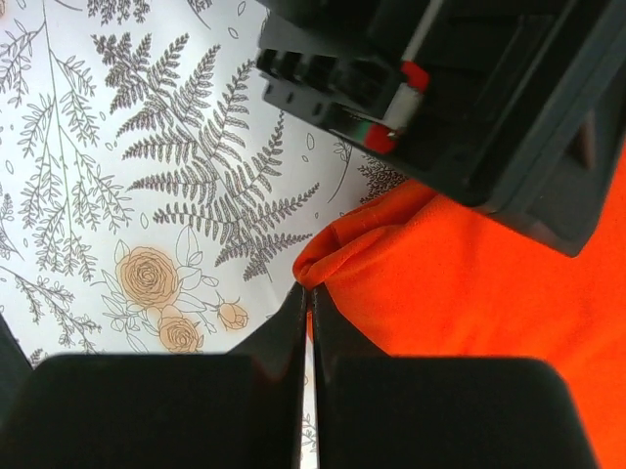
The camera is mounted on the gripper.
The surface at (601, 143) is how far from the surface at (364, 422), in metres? 0.105
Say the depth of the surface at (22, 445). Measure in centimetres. 3.0
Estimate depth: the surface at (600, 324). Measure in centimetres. 18.4
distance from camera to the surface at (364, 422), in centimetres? 3.1
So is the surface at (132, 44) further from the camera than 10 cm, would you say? yes
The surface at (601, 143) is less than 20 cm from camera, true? yes
